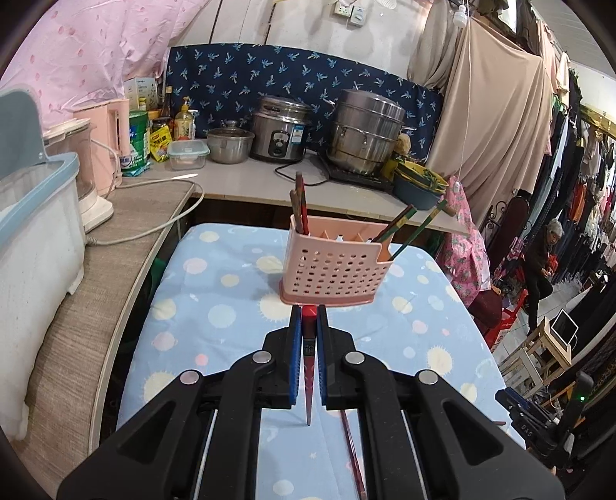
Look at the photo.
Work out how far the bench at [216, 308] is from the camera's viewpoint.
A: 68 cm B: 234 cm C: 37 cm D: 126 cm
C
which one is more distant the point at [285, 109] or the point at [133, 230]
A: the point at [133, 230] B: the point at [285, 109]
B
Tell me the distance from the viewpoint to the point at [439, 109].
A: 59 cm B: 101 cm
B
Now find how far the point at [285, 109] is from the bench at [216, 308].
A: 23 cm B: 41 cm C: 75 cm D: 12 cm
C
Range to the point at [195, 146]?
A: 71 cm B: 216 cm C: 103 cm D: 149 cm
A
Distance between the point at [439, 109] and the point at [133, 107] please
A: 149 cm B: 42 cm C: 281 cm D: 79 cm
A
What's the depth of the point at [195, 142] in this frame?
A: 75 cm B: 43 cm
A
